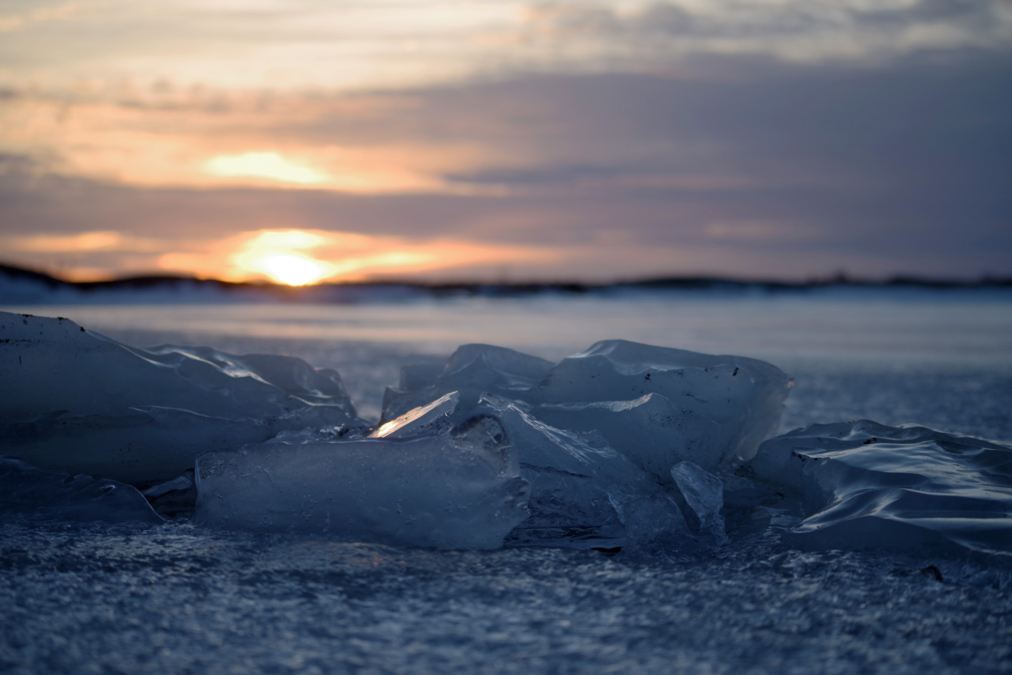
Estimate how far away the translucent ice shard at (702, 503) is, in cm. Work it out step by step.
Opposite edges: (682, 461), (722, 544)
Real span ≈ 7.8 cm
Apparent span = √((722 − 682)² + (544 − 461)²) = 92 px
Focal length ≈ 1770 px
Depth = focal length × real span / apparent span = 1770 × 7.8 / 92 = 150.1 cm
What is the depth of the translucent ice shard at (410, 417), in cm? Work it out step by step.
Opposite edges: (369, 437), (458, 392)
Real span ≈ 8.7 cm
Apparent span = √((458 − 369)² + (437 − 392)²) = 100 px
Depth = focal length × real span / apparent span = 1770 × 8.7 / 100 = 154.0 cm
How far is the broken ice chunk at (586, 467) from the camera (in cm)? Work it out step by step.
Opposite edges: (504, 539), (694, 539)
Real span ≈ 16.0 cm
Apparent span = 694 − 504 = 190 px
Depth = focal length × real span / apparent span = 1770 × 16.0 / 190 = 149.1 cm
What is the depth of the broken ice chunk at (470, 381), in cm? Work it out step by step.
Opposite edges: (382, 411), (554, 363)
Real span ≈ 17.6 cm
Apparent span = √((554 − 382)² + (411 − 363)²) = 179 px
Depth = focal length × real span / apparent span = 1770 × 17.6 / 179 = 174.0 cm
